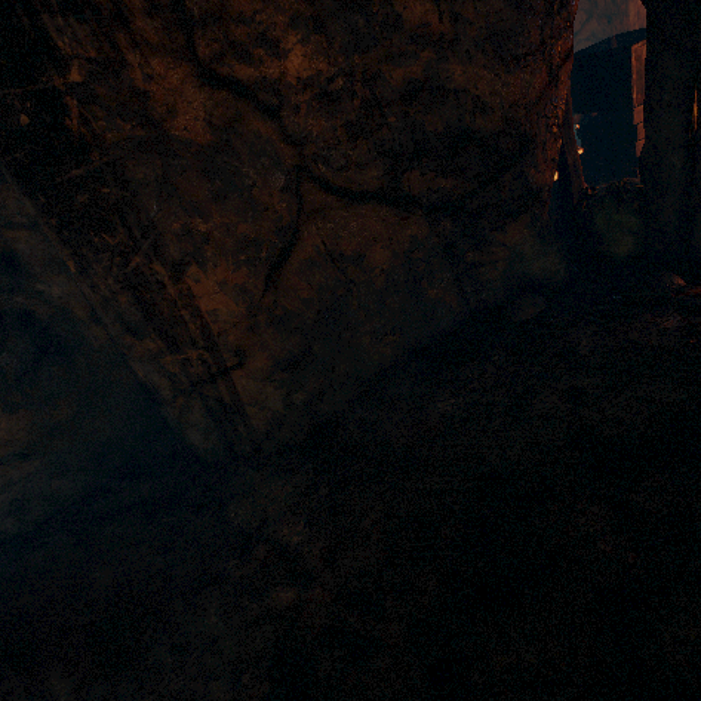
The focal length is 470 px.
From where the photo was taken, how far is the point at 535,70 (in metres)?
3.87

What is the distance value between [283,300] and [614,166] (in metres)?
5.78

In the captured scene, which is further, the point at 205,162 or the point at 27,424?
the point at 27,424

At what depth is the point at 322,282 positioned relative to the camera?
3.98 metres

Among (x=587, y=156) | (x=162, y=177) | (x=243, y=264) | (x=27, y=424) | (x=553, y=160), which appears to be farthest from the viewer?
(x=587, y=156)

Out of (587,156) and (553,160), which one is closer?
(553,160)

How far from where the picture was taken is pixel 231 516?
3469mm

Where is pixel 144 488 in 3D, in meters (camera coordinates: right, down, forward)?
(-1.92, 1.31, 4.38)

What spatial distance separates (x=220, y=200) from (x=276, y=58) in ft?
3.20

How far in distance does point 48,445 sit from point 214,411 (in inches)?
82.3

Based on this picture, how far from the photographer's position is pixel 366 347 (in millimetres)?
4231

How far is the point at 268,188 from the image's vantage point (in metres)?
3.66

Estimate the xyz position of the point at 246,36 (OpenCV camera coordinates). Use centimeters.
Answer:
(-65, -197, 325)

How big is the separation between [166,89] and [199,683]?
3.49 meters

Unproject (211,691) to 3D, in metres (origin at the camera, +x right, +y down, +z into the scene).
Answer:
(-0.71, 1.73, 2.25)

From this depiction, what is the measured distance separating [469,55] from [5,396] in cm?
512

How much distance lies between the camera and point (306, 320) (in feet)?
12.8

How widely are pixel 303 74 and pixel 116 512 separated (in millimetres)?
3788

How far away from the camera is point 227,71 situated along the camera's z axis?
130 inches

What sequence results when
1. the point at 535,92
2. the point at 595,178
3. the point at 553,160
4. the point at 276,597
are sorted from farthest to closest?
the point at 595,178 → the point at 553,160 → the point at 535,92 → the point at 276,597

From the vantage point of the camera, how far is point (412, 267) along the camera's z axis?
4.37 metres

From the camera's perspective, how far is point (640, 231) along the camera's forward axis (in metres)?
4.49

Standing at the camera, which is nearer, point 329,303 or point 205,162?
point 205,162
